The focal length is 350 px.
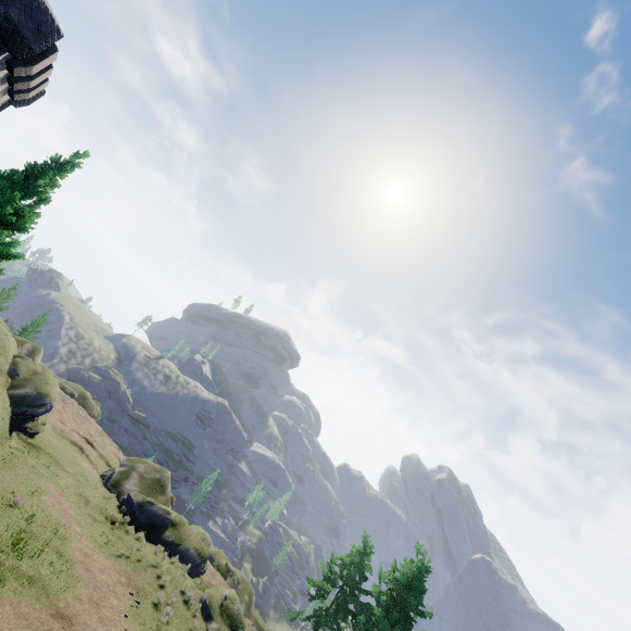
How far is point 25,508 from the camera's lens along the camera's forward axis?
2509 centimetres

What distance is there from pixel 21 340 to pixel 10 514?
36.9 m

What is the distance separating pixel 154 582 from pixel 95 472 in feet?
75.7

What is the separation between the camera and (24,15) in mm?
10990

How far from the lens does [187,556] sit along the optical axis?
3283 centimetres

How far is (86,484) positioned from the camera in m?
37.6

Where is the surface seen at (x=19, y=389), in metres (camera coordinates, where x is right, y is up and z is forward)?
(-32.60, -8.00, 38.99)

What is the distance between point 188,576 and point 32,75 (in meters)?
35.7

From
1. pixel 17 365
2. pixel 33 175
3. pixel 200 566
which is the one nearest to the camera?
pixel 33 175

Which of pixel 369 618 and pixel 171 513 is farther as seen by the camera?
pixel 171 513

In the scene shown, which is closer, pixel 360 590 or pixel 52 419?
pixel 360 590

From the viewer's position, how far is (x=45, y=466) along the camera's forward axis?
33658 mm

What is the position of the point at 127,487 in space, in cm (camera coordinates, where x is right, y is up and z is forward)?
(-2208, -2005, 4185)

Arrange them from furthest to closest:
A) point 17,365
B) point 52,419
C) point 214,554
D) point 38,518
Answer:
point 214,554 → point 52,419 → point 17,365 → point 38,518

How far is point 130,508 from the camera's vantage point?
37149mm

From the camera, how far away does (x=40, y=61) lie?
43.8ft

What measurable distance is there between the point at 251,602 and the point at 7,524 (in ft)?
153

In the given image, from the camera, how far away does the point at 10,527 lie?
21339 millimetres

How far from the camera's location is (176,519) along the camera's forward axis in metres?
36.7

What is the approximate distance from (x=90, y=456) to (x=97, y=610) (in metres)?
32.8

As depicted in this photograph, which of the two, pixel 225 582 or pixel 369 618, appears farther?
pixel 225 582

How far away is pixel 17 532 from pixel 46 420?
26.2 m

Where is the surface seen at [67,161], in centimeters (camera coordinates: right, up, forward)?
(-834, 523, 1168)
